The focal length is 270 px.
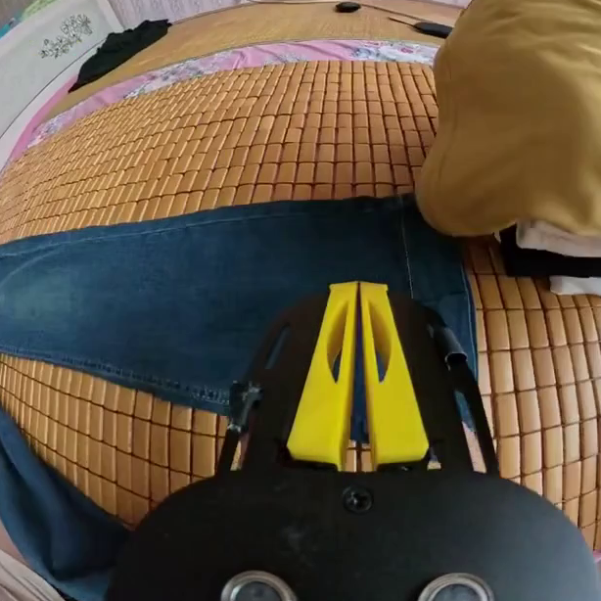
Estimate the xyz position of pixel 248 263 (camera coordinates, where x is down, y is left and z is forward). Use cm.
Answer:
(-3.4, 5.1, 26.3)

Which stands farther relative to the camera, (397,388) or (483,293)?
(483,293)

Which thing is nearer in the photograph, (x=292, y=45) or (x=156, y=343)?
(x=156, y=343)

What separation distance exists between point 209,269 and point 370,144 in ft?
0.82

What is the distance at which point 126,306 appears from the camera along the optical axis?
0.27m

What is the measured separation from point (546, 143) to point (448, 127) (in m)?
0.08

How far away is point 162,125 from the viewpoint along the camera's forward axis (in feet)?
1.37

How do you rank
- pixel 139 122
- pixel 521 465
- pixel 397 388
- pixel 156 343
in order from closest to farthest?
pixel 397 388 < pixel 521 465 < pixel 156 343 < pixel 139 122

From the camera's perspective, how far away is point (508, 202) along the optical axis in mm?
105

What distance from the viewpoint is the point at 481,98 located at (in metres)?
0.11

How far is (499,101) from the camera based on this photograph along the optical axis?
9.9cm

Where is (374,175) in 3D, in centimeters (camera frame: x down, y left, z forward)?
(-14.6, -8.2, 29.2)

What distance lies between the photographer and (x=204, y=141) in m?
0.37

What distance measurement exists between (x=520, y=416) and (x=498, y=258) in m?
0.15

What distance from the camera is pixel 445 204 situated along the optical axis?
143 millimetres

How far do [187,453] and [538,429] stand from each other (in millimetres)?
303

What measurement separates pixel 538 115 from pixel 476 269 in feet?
0.55

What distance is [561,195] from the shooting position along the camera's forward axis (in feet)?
0.26

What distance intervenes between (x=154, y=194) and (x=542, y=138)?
420 mm

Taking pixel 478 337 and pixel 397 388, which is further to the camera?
pixel 478 337

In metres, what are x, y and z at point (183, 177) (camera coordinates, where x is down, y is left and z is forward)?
(-0.162, 0.167, 0.345)

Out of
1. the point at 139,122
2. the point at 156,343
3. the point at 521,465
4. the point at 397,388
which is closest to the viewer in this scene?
the point at 397,388

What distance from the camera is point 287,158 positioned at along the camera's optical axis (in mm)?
323
